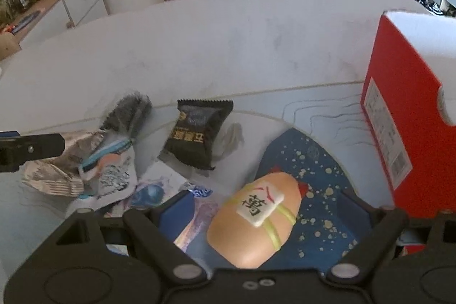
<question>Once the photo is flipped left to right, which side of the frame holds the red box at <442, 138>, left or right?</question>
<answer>left</answer>
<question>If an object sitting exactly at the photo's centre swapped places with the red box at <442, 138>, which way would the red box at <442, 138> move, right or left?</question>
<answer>left</answer>
